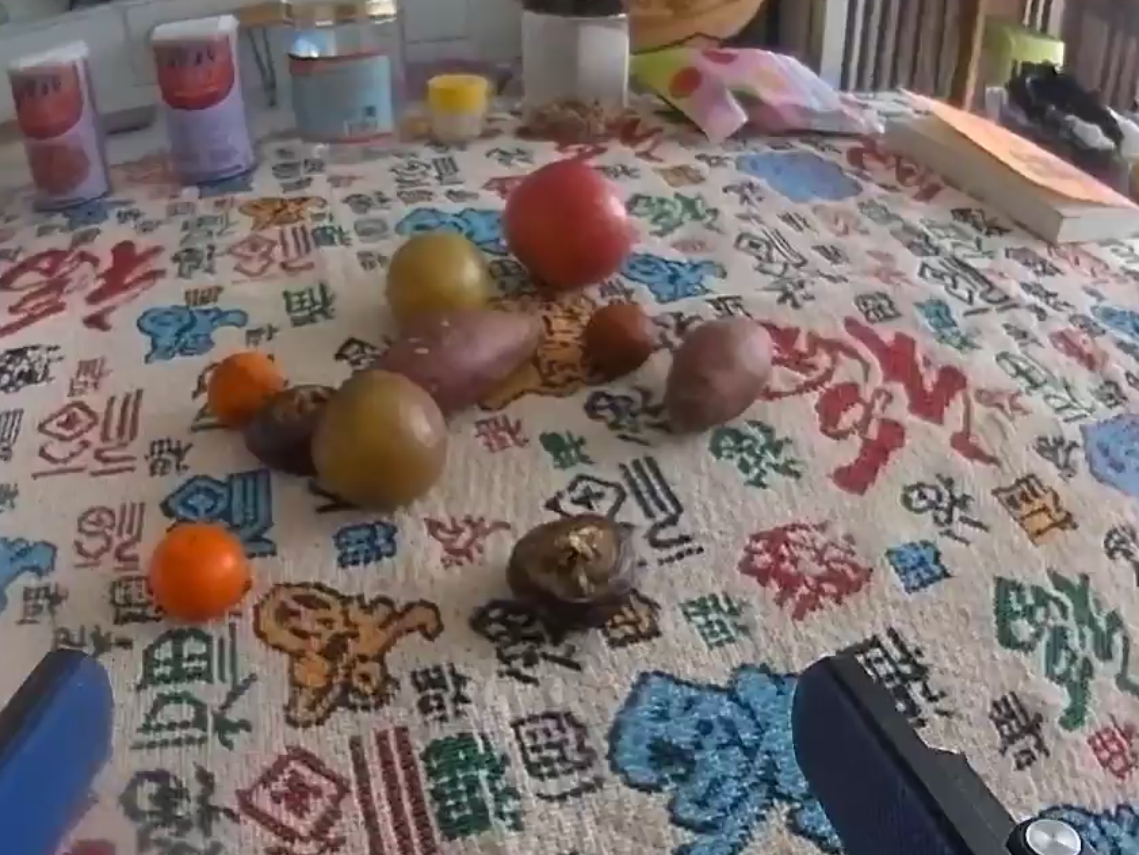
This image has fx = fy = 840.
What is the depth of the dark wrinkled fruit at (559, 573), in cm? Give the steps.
Real size ≈ 4.1 cm
Edges: (508, 581), (637, 562)
Size in the image = √((637 − 508)² + (581 − 562)²) = 130 px
Distance = focal length × real size ÷ size in the image = 840 × 4.1 ÷ 130 = 26.5 cm
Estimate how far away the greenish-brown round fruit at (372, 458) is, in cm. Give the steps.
Real size ≈ 4.8 cm
Edges: (350, 503), (412, 381)
Size in the image = √((412 − 350)² + (503 − 381)²) = 137 px
Distance = focal length × real size ÷ size in the image = 840 × 4.8 ÷ 137 = 29.4 cm
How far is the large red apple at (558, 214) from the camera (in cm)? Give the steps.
Real size ≈ 6.4 cm
Edges: (531, 175), (604, 279)
Size in the image = √((604 − 531)² + (279 − 175)²) = 127 px
Distance = focal length × real size ÷ size in the image = 840 × 6.4 ÷ 127 = 42.3 cm
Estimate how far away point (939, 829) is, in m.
0.07
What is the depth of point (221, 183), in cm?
58.6
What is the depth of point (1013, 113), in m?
0.80
